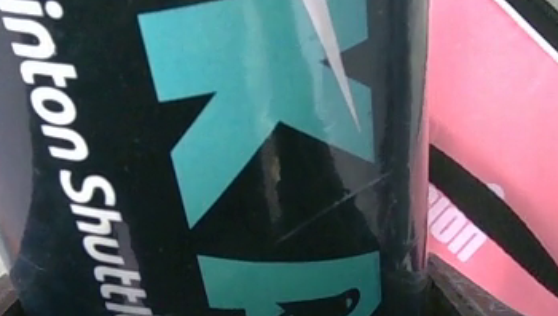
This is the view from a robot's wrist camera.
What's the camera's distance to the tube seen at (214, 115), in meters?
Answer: Roughly 0.07 meters from the viewpoint.
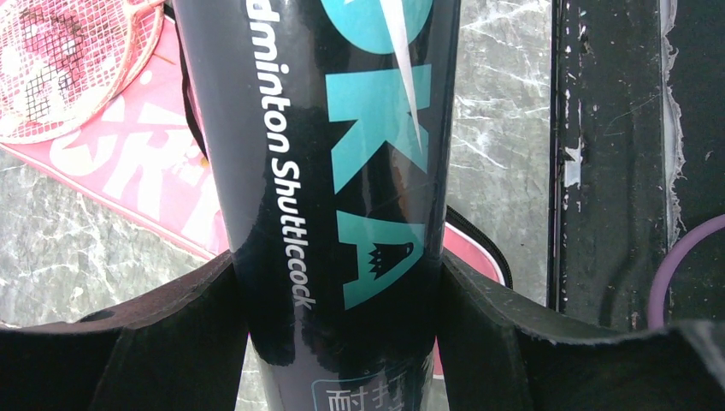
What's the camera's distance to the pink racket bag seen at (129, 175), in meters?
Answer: Roughly 0.37 meters from the viewpoint.
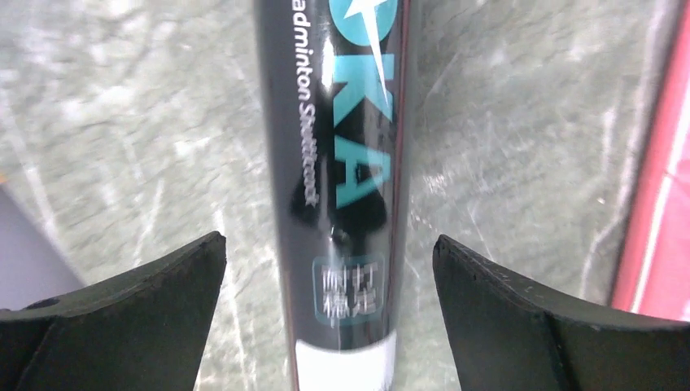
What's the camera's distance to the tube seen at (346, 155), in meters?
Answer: Roughly 0.13 meters from the viewpoint.
